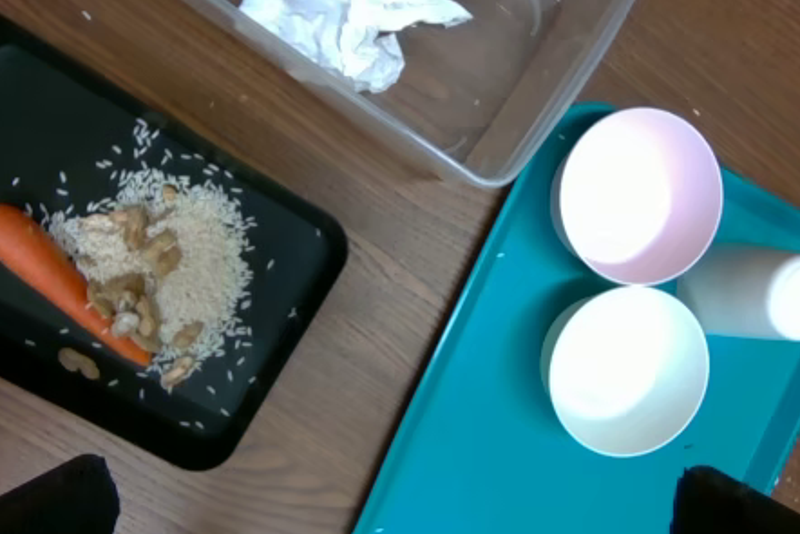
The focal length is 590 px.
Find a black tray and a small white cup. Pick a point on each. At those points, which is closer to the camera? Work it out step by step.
Black tray: pixel (2, 114), depth: about 37.0 cm
Small white cup: pixel (625, 348), depth: about 44.1 cm
Comparison: 37.0 < 44.1
Closer to the camera: black tray
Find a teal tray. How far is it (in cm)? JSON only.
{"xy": [513, 520], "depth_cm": 45.2}
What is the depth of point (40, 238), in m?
0.366
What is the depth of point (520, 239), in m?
0.435
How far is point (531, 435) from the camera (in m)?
0.449
